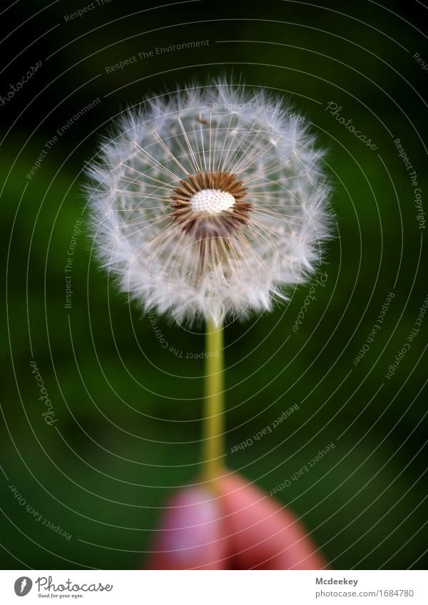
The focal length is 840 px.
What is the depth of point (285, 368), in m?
0.20
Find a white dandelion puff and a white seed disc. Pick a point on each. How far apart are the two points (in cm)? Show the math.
White dandelion puff: pixel (210, 203), depth ~ 14.9 cm
White seed disc: pixel (211, 201), depth ~ 15.0 cm
Offset in the image plane ~ 0.0 cm
Depth offset = 15.0 - 14.9 = 0.1 cm
Distance = sqrt(offset in the image plane**2 + depth offset**2) = sqrt(0.0**2 + 0.1**2) = 0.1 cm
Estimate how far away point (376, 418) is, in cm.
19.6
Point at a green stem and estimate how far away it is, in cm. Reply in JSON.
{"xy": [213, 404], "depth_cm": 17.0}
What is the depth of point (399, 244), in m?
0.20
